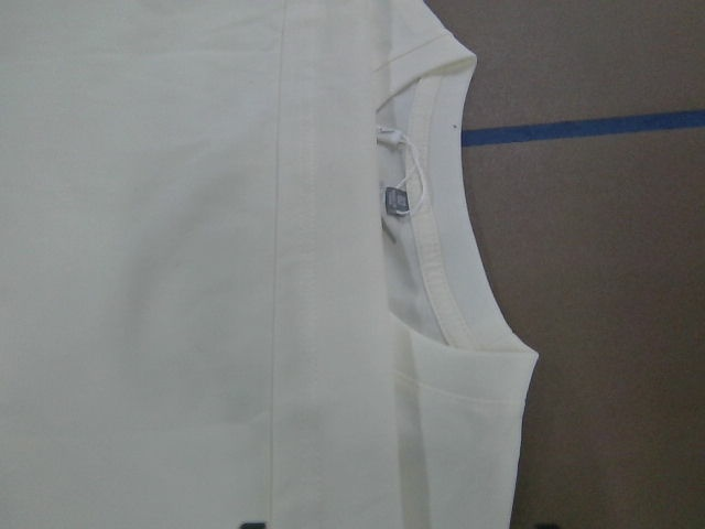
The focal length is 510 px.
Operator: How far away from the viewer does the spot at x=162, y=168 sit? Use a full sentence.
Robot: Looking through the camera, the spot at x=162, y=168 is about 0.272 m away.
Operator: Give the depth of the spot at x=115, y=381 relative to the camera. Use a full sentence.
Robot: The estimated depth of the spot at x=115, y=381 from the camera is 0.231 m.
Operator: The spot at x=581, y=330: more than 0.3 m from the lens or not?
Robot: no
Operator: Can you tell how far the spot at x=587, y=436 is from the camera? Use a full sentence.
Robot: The spot at x=587, y=436 lies at roughly 0.209 m from the camera.
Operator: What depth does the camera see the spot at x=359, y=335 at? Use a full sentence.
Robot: From the lens, the spot at x=359, y=335 is about 0.230 m away.
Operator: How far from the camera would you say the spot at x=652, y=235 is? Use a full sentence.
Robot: Looking through the camera, the spot at x=652, y=235 is about 0.239 m away.
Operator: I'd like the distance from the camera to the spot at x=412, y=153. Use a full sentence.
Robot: Along the camera's viewing axis, the spot at x=412, y=153 is 0.262 m out.
